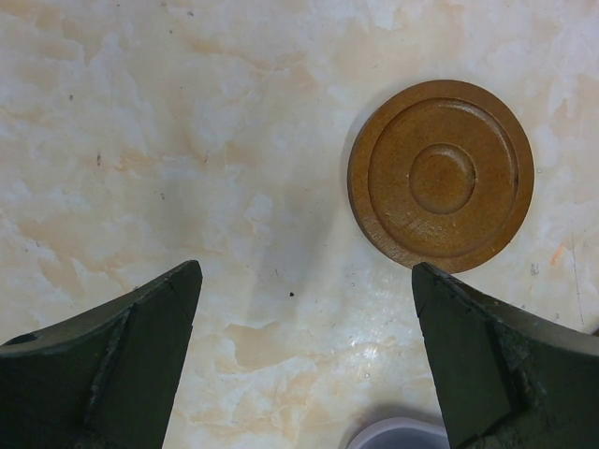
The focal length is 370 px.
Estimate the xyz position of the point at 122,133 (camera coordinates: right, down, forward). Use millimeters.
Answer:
(-97, -49, 194)

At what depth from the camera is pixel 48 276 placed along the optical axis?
195 mm

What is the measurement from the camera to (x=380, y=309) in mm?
218

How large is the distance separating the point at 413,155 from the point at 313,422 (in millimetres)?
168

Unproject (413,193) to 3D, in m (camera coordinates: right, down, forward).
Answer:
(0.062, -0.018, 0.210)

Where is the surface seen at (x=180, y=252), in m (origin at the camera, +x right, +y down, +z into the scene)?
(-0.069, 0.015, 0.202)

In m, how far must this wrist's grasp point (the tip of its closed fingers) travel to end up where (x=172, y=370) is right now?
0.061

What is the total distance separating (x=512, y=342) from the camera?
76 mm

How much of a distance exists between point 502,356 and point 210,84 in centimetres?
18.4

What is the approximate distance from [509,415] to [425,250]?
0.449 feet

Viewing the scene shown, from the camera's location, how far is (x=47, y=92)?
188 mm

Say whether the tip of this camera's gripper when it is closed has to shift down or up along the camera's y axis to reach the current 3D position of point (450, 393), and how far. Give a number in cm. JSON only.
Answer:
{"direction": "down", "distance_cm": 3.2}

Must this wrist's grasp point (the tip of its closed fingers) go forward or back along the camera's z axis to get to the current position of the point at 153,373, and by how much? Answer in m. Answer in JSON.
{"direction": "back", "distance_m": 0.044}

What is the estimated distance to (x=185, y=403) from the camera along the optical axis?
0.209 m

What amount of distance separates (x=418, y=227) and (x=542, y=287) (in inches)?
3.78

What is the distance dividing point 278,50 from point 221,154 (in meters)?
0.066

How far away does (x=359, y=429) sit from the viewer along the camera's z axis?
0.222 metres

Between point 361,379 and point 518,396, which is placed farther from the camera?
point 361,379

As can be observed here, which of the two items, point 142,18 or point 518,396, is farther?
point 142,18

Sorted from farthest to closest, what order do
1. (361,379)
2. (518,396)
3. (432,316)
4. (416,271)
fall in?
1. (361,379)
2. (416,271)
3. (432,316)
4. (518,396)

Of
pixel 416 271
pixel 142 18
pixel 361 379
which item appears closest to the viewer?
pixel 416 271

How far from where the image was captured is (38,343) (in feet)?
0.229

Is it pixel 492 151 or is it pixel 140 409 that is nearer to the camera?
pixel 140 409

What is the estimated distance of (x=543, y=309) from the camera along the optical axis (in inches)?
9.09

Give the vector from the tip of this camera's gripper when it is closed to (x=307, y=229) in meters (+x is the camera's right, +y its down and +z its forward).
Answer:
(0.001, -0.017, 0.061)

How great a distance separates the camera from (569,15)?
21.9 cm

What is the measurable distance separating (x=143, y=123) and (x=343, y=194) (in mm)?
116
